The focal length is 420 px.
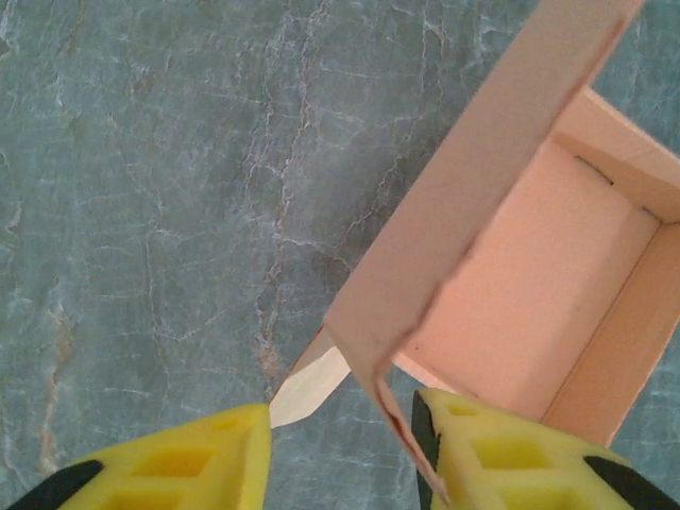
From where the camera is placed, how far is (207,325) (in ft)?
0.68

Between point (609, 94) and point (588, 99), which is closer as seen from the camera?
point (588, 99)

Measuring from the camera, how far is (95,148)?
0.21 m

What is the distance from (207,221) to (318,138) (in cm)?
7.1

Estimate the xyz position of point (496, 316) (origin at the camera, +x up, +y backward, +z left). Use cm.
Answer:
(-3.2, -21.9, -8.5)

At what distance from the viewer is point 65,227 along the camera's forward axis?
0.20 meters

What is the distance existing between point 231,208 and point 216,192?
0.036 feet

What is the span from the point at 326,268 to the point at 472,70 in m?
0.13

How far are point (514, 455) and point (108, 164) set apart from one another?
0.704 feet

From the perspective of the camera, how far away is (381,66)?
0.22 m

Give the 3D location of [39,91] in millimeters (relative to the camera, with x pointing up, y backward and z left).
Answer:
(82, -207, 147)

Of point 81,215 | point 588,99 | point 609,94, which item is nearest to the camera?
point 588,99

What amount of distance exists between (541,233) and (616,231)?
0.04 metres

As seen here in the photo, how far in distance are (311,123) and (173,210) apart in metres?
0.08

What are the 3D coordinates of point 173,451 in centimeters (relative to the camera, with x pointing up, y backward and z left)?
(-3.2, -6.7, 2.6)

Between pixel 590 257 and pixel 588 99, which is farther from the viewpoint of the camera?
pixel 590 257

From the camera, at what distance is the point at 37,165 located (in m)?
0.20

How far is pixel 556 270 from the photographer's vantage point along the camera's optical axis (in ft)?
0.73

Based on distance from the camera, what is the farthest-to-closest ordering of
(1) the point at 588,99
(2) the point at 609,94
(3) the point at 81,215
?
(2) the point at 609,94 → (3) the point at 81,215 → (1) the point at 588,99

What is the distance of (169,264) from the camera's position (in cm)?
20.8

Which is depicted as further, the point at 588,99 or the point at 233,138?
the point at 233,138

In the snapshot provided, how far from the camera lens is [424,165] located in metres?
0.22

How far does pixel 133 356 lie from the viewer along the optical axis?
0.20m
